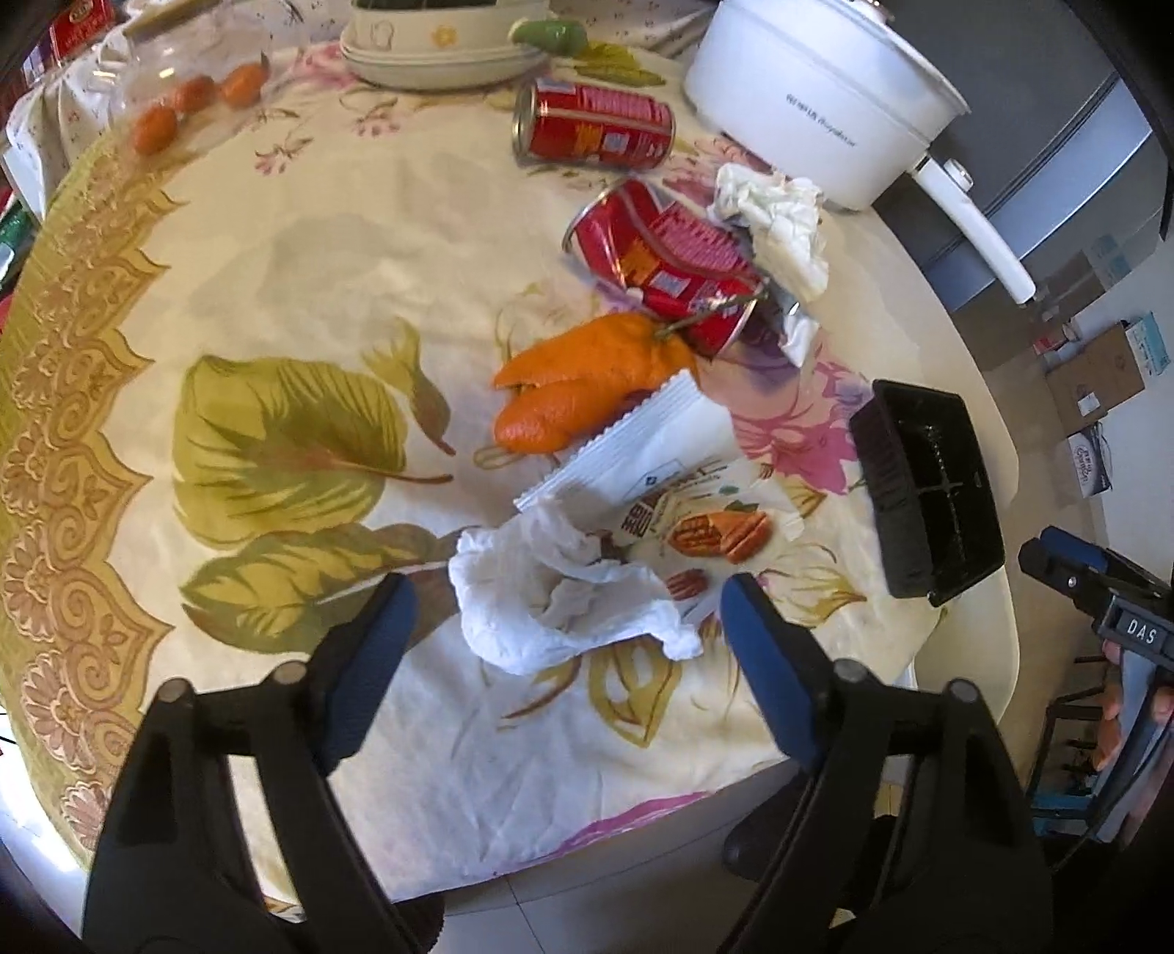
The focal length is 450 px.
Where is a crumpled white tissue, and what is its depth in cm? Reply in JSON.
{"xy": [565, 609], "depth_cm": 12.0}
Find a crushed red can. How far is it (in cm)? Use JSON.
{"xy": [668, 265], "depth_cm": 17.1}
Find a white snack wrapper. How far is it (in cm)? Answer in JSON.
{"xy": [660, 470], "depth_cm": 13.2}
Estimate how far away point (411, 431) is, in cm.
15.5
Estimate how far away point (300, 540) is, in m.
0.132
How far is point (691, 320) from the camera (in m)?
0.158
